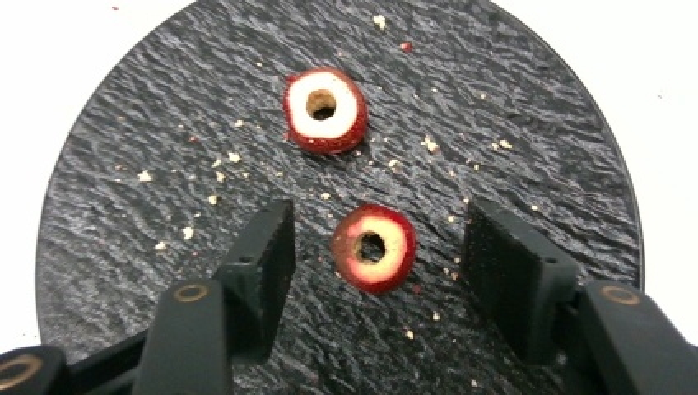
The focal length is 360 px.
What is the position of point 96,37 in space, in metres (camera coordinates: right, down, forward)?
(-0.123, -0.078, 0.173)

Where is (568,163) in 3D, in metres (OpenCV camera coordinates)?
(0.074, -0.011, 0.119)

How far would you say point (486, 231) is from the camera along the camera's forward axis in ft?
0.291

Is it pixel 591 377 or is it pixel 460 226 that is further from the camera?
pixel 460 226

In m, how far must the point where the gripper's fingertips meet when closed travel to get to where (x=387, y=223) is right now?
0.006

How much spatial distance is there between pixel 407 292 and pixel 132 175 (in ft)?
0.383

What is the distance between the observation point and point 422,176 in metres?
0.134

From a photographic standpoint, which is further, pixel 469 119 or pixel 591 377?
pixel 469 119

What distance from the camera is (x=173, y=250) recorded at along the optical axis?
0.459 feet

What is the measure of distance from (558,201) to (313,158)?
89 millimetres

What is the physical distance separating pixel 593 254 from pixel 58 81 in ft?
0.783

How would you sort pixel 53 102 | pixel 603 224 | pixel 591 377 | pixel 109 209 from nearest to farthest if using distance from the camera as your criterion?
1. pixel 591 377
2. pixel 603 224
3. pixel 109 209
4. pixel 53 102

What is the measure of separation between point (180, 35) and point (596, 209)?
0.166 meters

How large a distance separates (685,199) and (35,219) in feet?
0.882

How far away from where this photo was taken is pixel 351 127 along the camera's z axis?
12.2cm

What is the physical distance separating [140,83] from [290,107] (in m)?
0.068

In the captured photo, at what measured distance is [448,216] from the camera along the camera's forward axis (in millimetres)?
130

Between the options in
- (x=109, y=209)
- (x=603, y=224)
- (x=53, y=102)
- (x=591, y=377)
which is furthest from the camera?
(x=53, y=102)

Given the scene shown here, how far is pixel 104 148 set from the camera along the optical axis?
141 millimetres

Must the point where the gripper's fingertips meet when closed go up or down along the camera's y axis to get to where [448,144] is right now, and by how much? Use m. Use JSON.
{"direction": "up", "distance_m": 0.026}

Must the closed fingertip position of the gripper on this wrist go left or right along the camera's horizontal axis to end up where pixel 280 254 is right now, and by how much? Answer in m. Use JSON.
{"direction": "left", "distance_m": 0.025}

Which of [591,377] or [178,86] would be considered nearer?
[591,377]

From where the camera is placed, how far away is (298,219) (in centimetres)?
13.8

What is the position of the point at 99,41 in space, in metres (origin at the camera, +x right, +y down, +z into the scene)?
(-0.121, -0.076, 0.173)

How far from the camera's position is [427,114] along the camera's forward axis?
13.5 cm

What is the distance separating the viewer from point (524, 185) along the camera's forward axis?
124mm

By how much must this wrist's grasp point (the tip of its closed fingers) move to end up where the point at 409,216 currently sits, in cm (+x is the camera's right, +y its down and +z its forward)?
(1.4, 0.1, 2.0)
